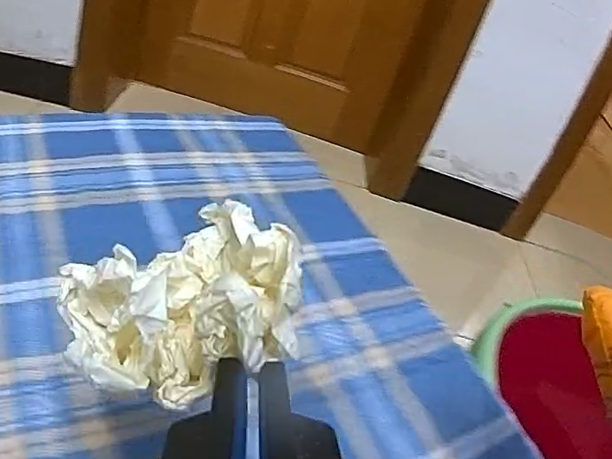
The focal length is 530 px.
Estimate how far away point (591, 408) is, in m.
0.422
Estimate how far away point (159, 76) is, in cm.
159.0
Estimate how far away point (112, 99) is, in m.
1.463
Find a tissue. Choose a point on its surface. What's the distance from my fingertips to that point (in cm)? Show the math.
Where the fingertips would meet: at (256, 377), depth ≈ 13.1 cm
Tissue: at (155, 328), depth ≈ 13.1 cm
Forward = object depth - fingertip depth = 13.1 - 13.1 = 0.0 cm
Right of the fingertips ≈ -2.5 cm
Down from the fingertips ≈ -1.2 cm
Total distance = √(forward² + right² + down²) = √(0.0² + (-2.5)² + (-1.2)²) = 2.8 cm
